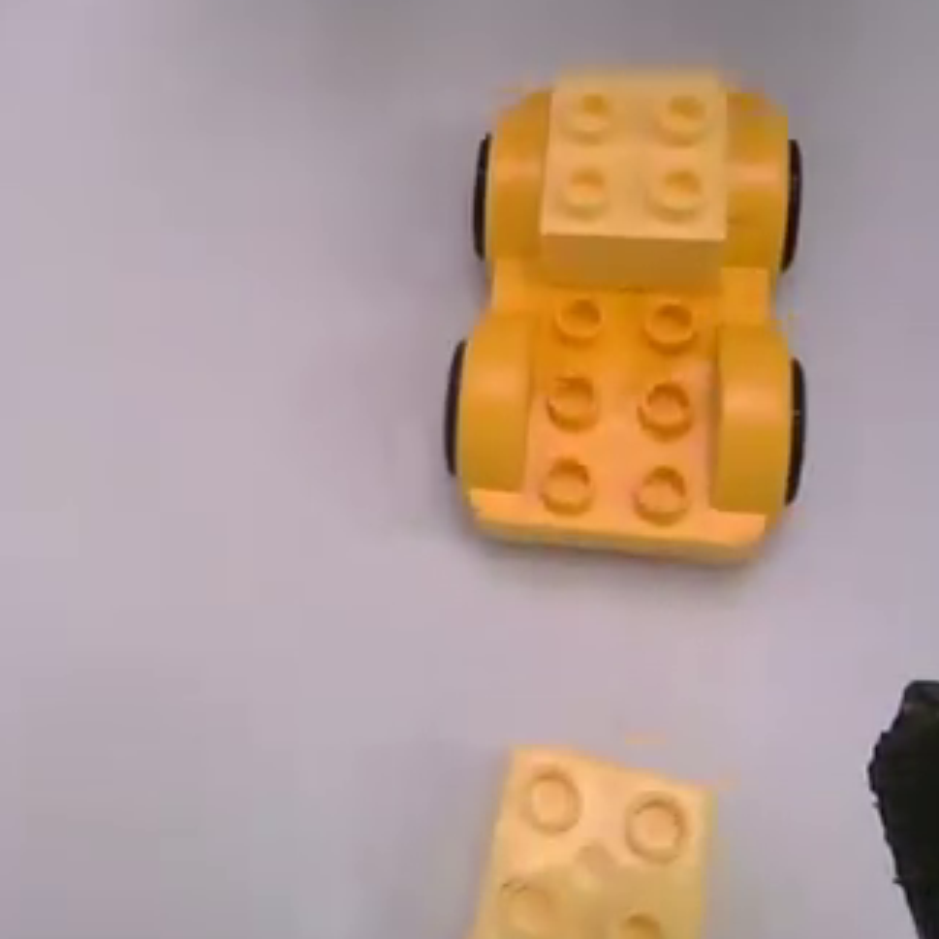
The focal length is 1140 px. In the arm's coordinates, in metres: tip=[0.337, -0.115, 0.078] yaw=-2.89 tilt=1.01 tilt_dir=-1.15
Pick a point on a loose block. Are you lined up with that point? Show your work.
Loose block: pixel (591, 891)
Going straight down, the gripper lands at: (491, 858)
Offset right in the image ≈ 0.014 m
Offset up in the image ≈ -0.005 m
Image right, in the arm's axes = (cos(yaw), sin(yaw)) = (cos(-2.89), sin(-2.89)) = (-0.969, -0.249)
Image up, in the arm's axes = (-sin(yaw), cos(yaw)) = (0.249, -0.969)
Move = offset right × image right + offset up × image up = 0.014 × (-0.969, -0.249) + (-0.005) × (0.249, -0.969) = (-0.015, 0.001) m
Target = tip + move = (0.337, -0.115) + (-0.015, 0.001) = (0.322, -0.114) m
Length of the move = √((-0.015)² + 0.001²) = 0.015 m
Lined up (within 0.02 m)? 0.015 < 0.02, so yes
